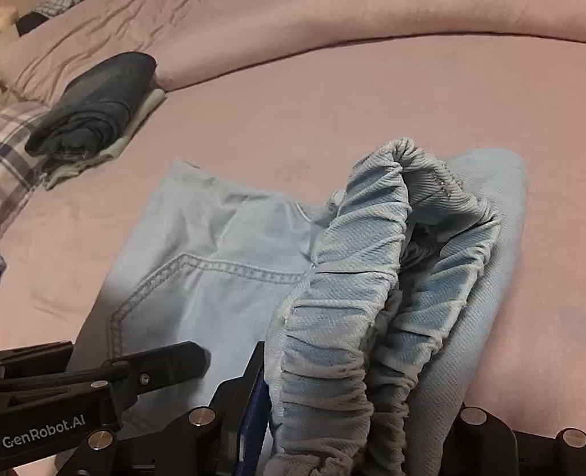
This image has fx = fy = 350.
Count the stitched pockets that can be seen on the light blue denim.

One stitched pocket can be seen on the light blue denim.

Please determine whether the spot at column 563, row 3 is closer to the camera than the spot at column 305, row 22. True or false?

True.

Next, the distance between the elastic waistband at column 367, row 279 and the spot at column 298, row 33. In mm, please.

419 millimetres.

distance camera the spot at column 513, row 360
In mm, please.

120 millimetres.

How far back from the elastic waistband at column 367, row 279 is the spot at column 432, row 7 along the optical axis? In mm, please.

233 millimetres.

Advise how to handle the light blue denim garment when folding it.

Grip it by the thick gathered band, lay it flat and smooth out the wrinkles before folding it over.

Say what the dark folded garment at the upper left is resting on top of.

The dark folded garment is resting on a pale folded cloth.

